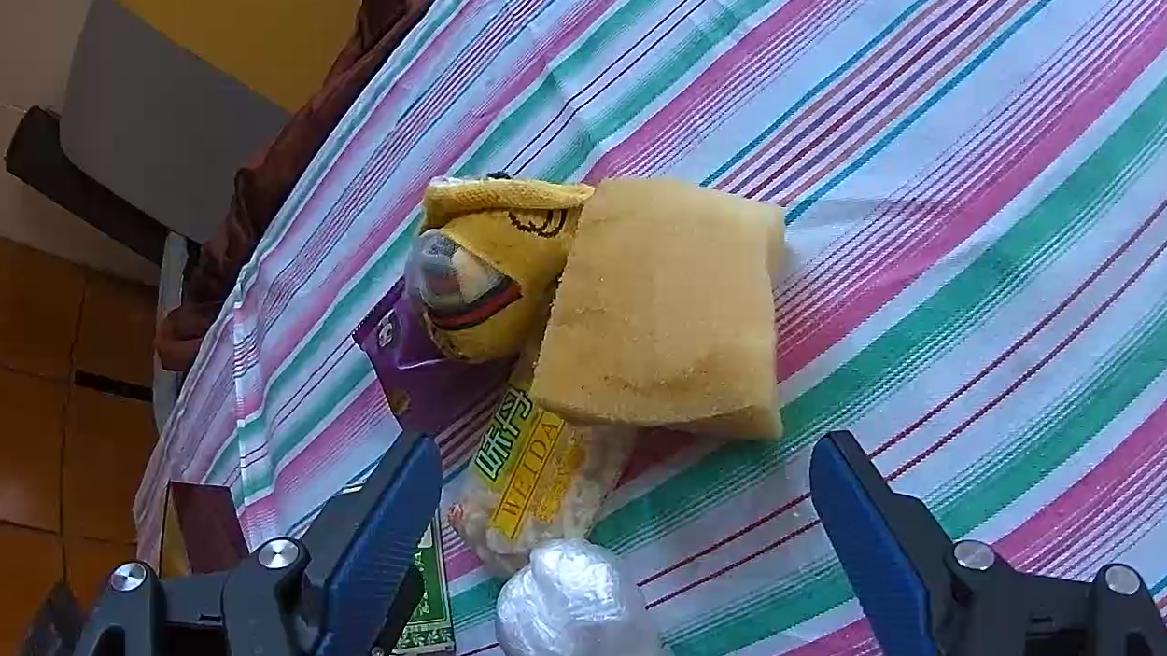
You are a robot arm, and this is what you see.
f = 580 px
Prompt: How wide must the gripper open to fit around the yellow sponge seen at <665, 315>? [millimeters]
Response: I'd put it at 54 millimeters.

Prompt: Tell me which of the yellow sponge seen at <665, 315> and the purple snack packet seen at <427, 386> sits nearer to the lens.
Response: The nearer one is the yellow sponge.

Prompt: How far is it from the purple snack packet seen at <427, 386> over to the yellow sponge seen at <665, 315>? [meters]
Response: 0.122 meters or so.

